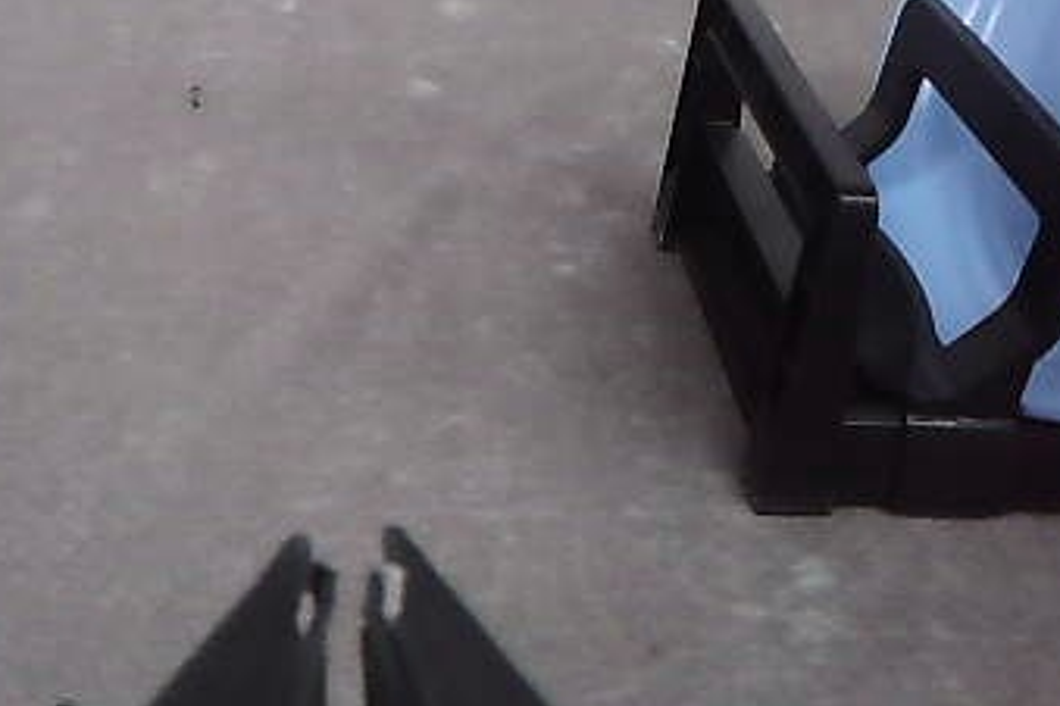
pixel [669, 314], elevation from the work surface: 0.000 metres.
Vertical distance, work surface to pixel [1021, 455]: 0.016 metres.
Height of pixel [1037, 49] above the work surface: 0.061 metres.
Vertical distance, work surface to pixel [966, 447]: 0.017 metres.
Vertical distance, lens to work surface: 0.209 metres.
